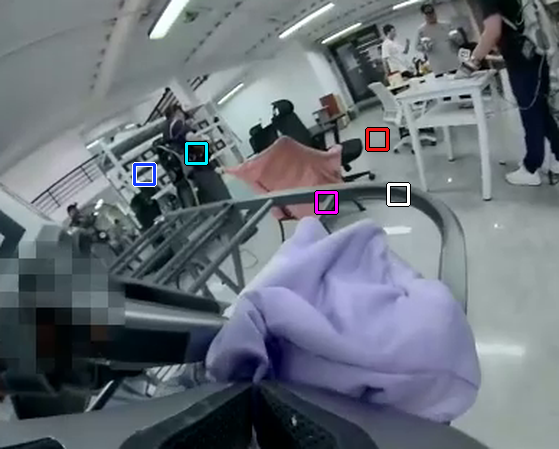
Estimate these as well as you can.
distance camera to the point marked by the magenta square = 0.29 meters
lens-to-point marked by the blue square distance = 2.65 meters
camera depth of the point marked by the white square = 0.24 meters
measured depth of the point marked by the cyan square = 2.10 meters
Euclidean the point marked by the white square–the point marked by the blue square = 3.16 meters
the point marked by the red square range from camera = 3.49 meters
